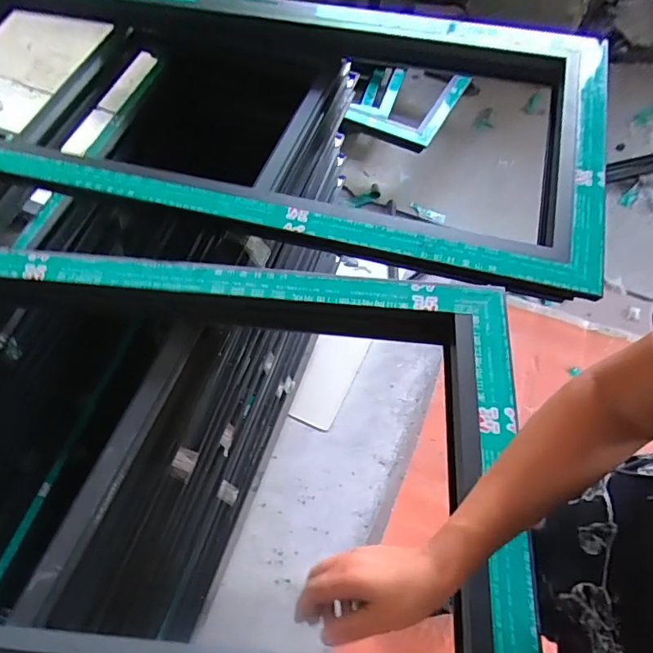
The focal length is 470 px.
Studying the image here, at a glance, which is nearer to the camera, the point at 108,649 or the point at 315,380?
the point at 108,649

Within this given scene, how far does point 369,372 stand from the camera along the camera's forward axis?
5.075ft

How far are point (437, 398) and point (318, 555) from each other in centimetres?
57.8

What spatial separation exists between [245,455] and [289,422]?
295 millimetres

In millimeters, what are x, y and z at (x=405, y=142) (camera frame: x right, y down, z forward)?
(282, -679, 1880)

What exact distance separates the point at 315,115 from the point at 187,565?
3.304ft

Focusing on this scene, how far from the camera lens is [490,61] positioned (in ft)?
2.912

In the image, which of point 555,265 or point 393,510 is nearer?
point 555,265

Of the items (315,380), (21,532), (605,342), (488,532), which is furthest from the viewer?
(605,342)

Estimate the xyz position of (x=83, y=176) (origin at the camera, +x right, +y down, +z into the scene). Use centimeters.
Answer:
(-39.3, -24.1, 73.6)

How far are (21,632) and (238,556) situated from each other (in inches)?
34.55

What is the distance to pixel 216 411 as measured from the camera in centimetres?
92.3

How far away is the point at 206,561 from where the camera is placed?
1.067m

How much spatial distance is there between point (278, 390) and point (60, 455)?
617 millimetres

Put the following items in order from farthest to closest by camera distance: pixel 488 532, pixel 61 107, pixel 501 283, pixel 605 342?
pixel 605 342 > pixel 61 107 > pixel 501 283 > pixel 488 532

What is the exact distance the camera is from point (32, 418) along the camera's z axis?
102.9cm

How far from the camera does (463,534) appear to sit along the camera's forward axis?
0.399m

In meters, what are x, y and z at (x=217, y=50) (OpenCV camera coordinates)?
(-0.238, -0.581, 1.031)

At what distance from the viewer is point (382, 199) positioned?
6.407 feet

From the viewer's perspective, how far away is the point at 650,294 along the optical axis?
5.784 feet

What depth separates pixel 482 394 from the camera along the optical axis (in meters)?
0.595

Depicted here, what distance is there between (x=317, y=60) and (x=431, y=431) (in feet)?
3.327
